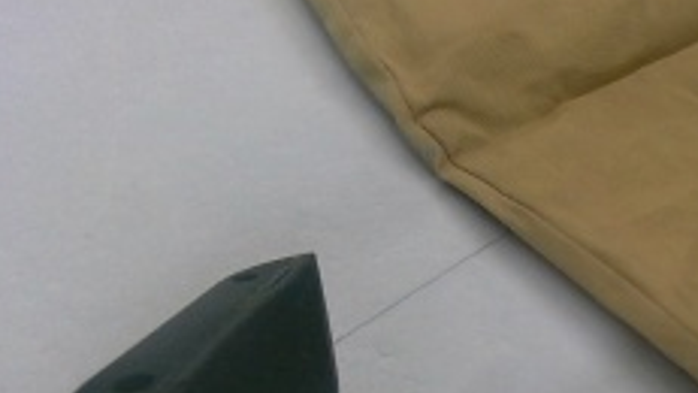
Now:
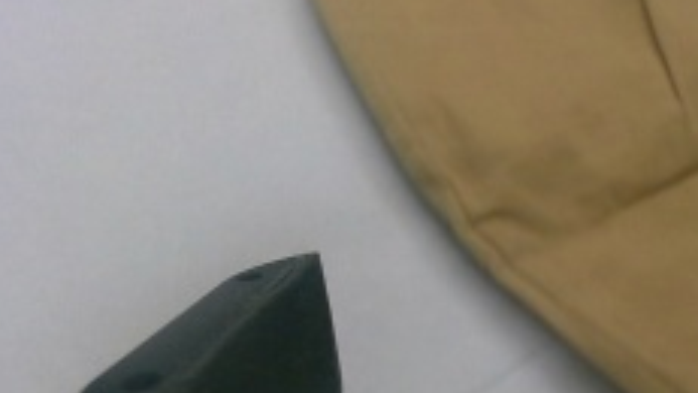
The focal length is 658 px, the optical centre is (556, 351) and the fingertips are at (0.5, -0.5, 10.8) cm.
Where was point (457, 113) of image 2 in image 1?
out of view
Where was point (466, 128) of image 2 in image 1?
[408, 14]
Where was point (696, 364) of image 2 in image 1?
[649, 248]
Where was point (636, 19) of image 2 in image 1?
out of view
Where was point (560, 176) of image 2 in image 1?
[507, 64]
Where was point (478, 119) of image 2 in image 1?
[420, 7]
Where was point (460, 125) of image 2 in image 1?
[402, 11]
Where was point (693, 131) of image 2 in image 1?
[649, 14]
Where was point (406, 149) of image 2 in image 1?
[347, 39]
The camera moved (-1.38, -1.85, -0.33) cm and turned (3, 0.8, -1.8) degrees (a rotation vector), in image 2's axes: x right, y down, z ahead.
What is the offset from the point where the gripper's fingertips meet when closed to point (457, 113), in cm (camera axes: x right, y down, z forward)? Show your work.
In image 1: out of view, so can't triangulate
Depth ≈ 17.4 cm
Right of the camera = (x − centre x) × depth / focal length = (457 − 556) × 17.4 / 658 = -2.6 cm
Down from the camera = (y − centre y) × depth / focal length = (113 − 351) × 17.4 / 658 = -6.3 cm
From the fingertips = (right, down, depth) − fingertips = (-2.6, -6.3, 17.4) − (0.5, -0.5, 10.8) = (-3.1, -5.8, 6.6) cm
Would closing now pinch that exact spot? no
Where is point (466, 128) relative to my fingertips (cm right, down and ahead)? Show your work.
In image 1: (408, 14)
Lens distortion: small
Corrected for the turn = (408, 14) rotated by (-3, -0.8, 1.8) degrees = (412, 51)
Parallax in y = 51 − 128 = -77 px
Pixels from centre = 51 − 351 = -300 px
Depth = (focal length × move down − pixels from centre × move ahead) / parallax = (658 × (-1.85) − (-300) × (-0.33)) / (-77) = (-1217.3 − 99) / (-77) = -1316.3 / (-77) = 17.1 cm
Right of the camera = (x − centre x) × depth / focal length = (466 − 556) × 17.1 / 658 = -2.3 cm
Down from the camera = (y − centre y) × depth / focal length = (128 − 351) × 17.1 / 658 = -5.8 cm
From the fingertips = (right, down, depth) − fingertips = (-2.3, -5.8, 17.1) − (0.5, -0.5, 10.8) = (-2.8, -5.3, 6.3) cm
Would closing now pinch that exact spot? no
